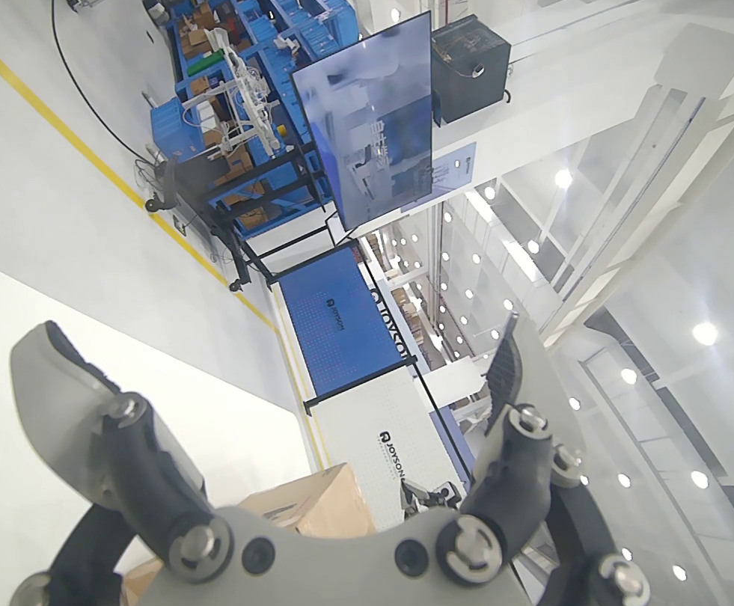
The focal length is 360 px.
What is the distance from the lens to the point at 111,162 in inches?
68.00

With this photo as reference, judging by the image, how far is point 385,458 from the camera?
303.7 cm

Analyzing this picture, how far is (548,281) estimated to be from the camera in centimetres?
593.2

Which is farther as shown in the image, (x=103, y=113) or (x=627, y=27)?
(x=627, y=27)

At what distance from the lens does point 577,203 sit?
4918 mm

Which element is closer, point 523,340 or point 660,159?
point 523,340

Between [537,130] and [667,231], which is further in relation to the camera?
[667,231]

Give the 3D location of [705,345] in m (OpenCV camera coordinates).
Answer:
(4.235, 0.527, 4.557)

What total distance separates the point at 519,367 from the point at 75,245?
164.7cm

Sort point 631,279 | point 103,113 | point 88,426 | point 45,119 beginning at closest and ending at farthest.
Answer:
point 88,426 < point 45,119 < point 103,113 < point 631,279

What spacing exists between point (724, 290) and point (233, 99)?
5611 millimetres

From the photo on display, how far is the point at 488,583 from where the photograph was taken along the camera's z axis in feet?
0.186

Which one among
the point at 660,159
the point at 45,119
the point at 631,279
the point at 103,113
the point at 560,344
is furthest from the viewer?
the point at 560,344

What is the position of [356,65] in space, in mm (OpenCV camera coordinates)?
(-56, -1339, 1989)

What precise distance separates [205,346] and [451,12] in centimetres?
520.2

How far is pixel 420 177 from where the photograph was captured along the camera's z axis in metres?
2.932

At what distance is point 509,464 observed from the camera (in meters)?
0.073

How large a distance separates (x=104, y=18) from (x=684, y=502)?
28.761 feet

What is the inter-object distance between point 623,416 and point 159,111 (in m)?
7.550

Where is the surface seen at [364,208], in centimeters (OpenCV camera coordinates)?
(-2.5, -77.9, 296.4)

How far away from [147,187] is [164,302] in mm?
820

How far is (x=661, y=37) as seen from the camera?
3.193 metres

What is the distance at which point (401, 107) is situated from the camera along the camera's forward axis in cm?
232.5
